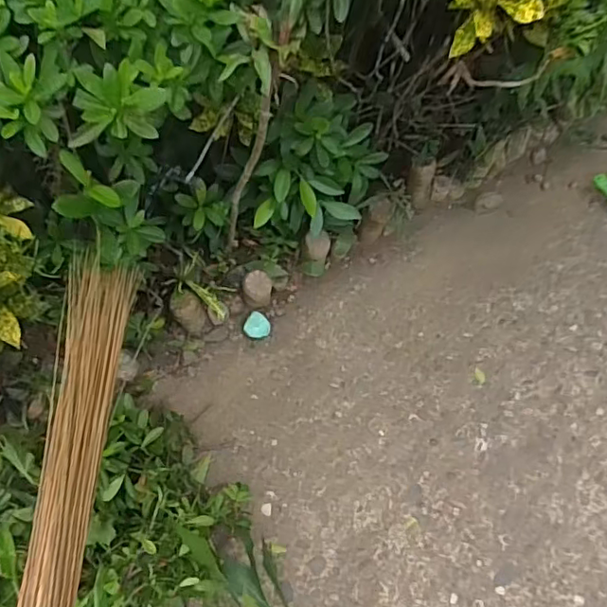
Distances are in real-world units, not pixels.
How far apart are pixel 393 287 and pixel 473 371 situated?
0.317 metres

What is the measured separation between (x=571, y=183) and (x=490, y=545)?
1.094 meters

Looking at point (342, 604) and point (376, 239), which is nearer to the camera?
point (342, 604)

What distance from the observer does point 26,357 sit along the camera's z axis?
136.4 centimetres

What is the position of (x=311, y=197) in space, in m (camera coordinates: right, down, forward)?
(0.012, -0.234, 1.293)

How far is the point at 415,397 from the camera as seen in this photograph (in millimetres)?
1462

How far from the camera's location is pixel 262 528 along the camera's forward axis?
1.270 m

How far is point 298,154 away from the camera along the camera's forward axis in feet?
3.989

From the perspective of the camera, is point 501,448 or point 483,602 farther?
point 501,448

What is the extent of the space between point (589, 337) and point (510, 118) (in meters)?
0.623

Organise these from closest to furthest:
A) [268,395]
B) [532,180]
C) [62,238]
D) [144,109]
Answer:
1. [144,109]
2. [62,238]
3. [268,395]
4. [532,180]

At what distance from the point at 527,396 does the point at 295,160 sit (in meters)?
0.868

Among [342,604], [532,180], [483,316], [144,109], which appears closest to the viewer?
[144,109]

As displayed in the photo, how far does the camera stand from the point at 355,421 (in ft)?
4.631

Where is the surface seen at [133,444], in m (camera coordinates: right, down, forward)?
(-0.390, 0.324, 1.178)

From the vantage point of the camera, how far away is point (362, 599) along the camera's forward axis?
1.229 m

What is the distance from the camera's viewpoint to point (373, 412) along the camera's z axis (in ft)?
4.683

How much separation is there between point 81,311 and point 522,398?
115.3 centimetres

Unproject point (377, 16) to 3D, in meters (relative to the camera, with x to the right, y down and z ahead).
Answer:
(0.130, -0.524, 1.110)

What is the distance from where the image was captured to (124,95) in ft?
2.223

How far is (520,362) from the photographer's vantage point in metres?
1.534

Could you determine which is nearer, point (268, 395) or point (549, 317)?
point (268, 395)

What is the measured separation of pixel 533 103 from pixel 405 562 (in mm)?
1115
